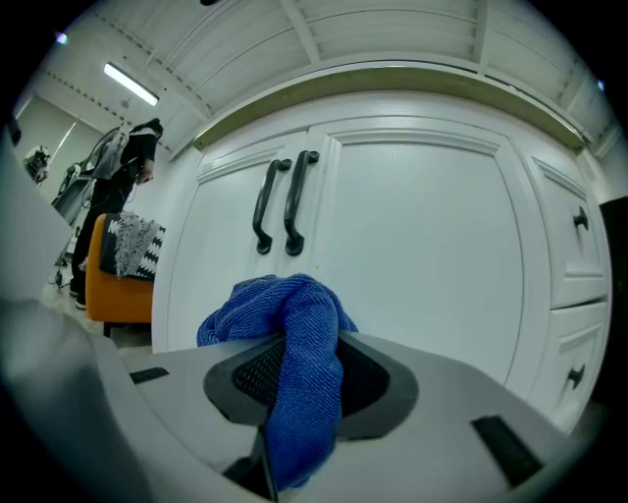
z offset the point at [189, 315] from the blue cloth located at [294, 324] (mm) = 83
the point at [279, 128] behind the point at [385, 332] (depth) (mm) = 95
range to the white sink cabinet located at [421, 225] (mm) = 103
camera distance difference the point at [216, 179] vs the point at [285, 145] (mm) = 45
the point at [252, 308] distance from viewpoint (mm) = 87
